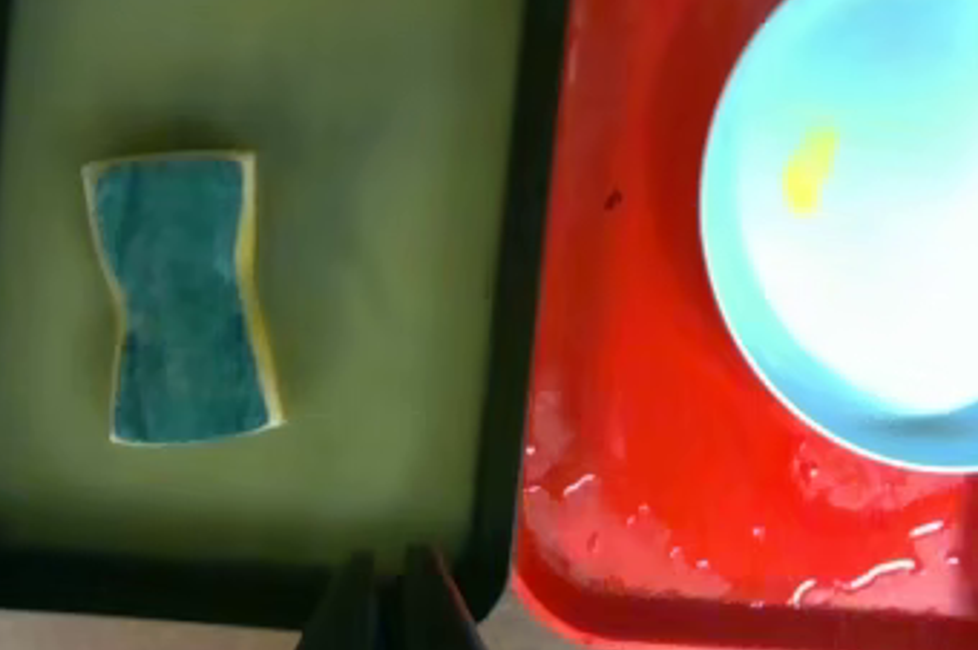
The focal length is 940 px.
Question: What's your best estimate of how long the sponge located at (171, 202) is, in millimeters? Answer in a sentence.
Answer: The estimate for the length of the sponge located at (171, 202) is 89 mm.

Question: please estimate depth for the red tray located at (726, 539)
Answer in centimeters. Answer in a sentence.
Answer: Relative to the camera, the red tray located at (726, 539) sits at a depth of 33.5 cm.

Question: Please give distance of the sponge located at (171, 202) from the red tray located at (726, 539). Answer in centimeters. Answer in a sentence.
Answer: The 3D distance between the sponge located at (171, 202) and the red tray located at (726, 539) comes to 22.7 cm.

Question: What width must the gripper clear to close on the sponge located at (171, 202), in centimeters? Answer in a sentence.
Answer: For the sponge located at (171, 202), the width is 4.4 cm.

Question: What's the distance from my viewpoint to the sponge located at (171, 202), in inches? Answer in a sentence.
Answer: From the viewpoint of this photo, the sponge located at (171, 202) is 11.5 in away.

